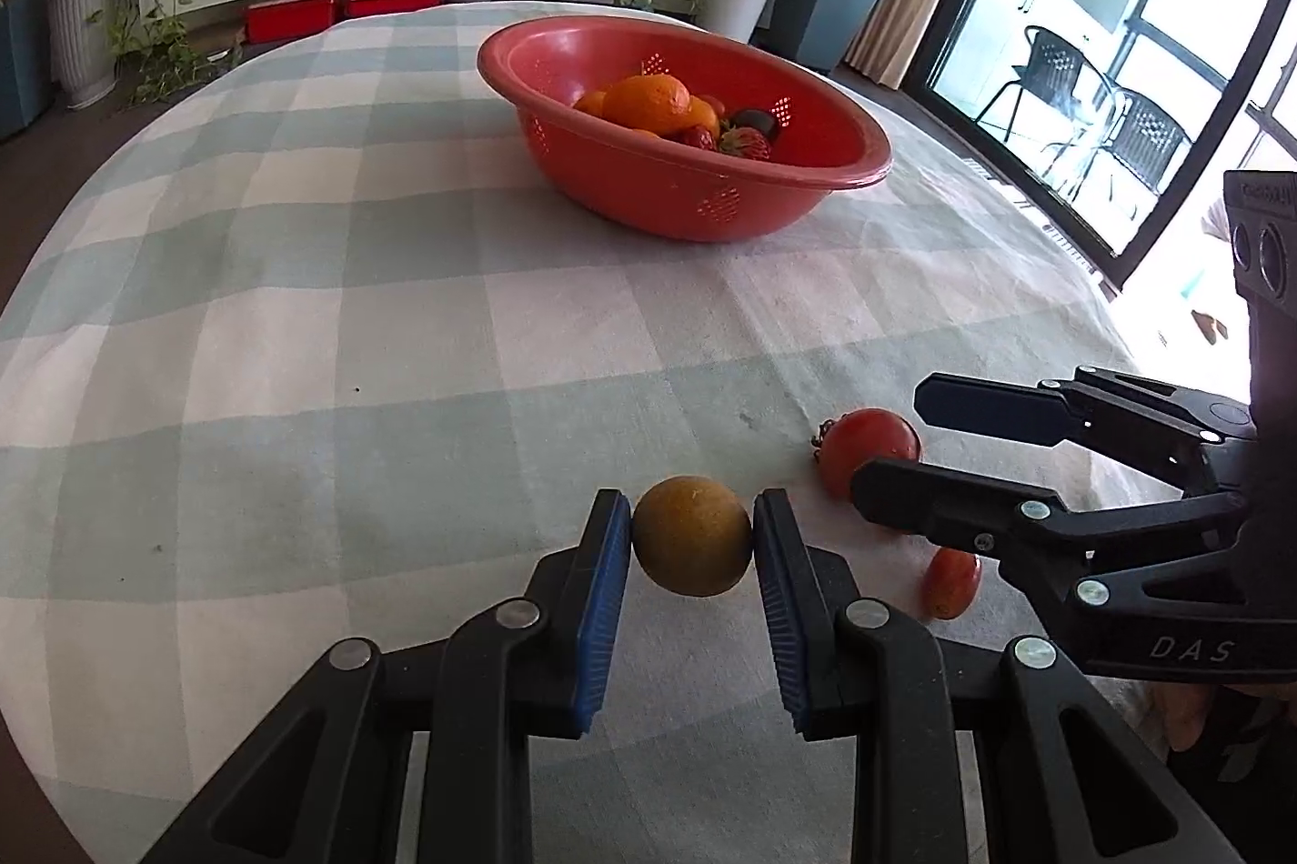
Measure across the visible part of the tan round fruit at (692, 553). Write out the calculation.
Real size ~ 2.6 cm
Opposite edges: (692, 477), (692, 596)
Size in pixels = 596 - 477 = 119 px
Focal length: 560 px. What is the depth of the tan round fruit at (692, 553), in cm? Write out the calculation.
Depth = focal length * real size / size in pixels = 560 * 2.6 / 119 = 12.2 cm
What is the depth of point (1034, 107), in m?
2.051
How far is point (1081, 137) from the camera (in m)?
1.873
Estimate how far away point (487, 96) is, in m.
0.294
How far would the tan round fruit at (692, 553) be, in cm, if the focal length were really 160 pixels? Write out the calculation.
Depth = focal length * real size / size in pixels = 160 * 2.6 / 119 = 3.5 cm
